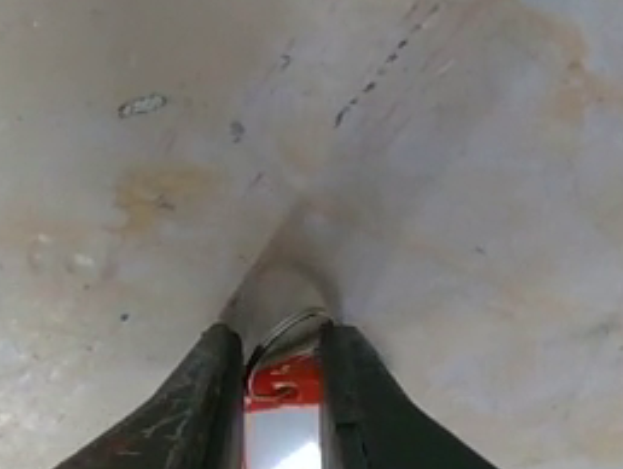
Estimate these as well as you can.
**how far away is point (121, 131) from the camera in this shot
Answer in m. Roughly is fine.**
0.12 meters

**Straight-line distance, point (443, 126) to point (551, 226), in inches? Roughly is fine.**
1 inch

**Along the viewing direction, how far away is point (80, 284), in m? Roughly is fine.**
0.14 meters

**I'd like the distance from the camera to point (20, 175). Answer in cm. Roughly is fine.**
13 centimeters

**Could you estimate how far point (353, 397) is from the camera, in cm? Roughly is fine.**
11 centimeters

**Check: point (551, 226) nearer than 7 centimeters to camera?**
no

